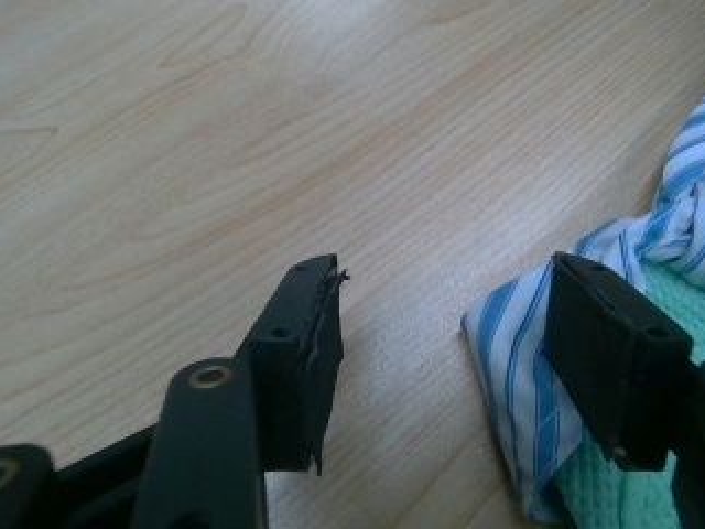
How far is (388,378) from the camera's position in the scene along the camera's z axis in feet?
0.386

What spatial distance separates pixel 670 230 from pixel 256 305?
103 mm

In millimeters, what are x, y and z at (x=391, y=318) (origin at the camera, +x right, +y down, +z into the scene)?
(10, 14, 123)

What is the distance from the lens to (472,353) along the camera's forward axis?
117 millimetres

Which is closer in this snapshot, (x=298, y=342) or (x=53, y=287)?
(x=298, y=342)

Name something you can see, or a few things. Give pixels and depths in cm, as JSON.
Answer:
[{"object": "collar", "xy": [523, 364], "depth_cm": 9.4}]

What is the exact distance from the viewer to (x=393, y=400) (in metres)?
0.116

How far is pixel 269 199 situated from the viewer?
0.139 m

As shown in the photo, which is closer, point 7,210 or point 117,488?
point 117,488

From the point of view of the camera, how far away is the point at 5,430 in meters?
0.121

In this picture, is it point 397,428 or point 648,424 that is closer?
point 648,424

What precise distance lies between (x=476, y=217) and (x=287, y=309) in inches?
2.82

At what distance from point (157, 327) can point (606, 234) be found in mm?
115

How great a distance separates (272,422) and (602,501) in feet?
0.200

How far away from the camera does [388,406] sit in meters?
0.115

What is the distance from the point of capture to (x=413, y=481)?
0.109m

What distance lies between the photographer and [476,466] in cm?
10.8

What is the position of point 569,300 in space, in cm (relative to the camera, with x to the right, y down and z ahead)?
(3.8, 0.6, 8.0)
